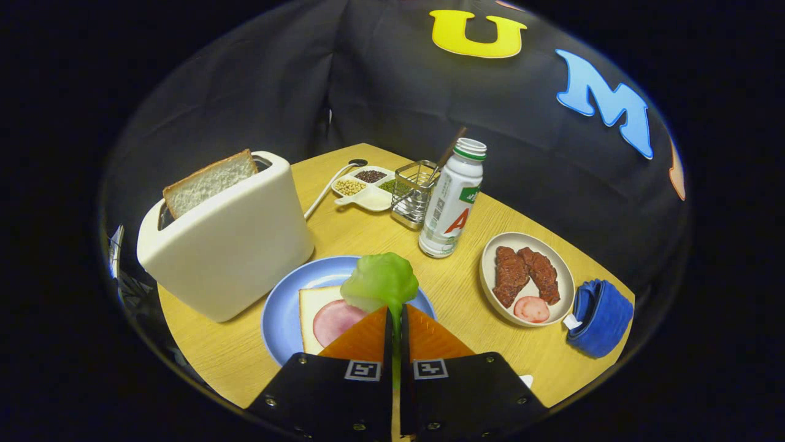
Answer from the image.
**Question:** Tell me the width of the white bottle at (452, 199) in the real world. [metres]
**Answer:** roughly 0.059 metres

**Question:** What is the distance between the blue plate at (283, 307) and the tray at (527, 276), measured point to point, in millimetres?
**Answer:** roughly 351 millimetres

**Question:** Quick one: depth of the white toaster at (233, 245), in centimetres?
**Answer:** roughly 14.6 centimetres

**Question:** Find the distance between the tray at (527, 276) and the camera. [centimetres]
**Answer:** roughly 25.5 centimetres

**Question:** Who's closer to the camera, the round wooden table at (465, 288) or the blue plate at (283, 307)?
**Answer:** the blue plate

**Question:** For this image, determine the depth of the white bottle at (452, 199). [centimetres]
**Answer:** roughly 24.0 centimetres

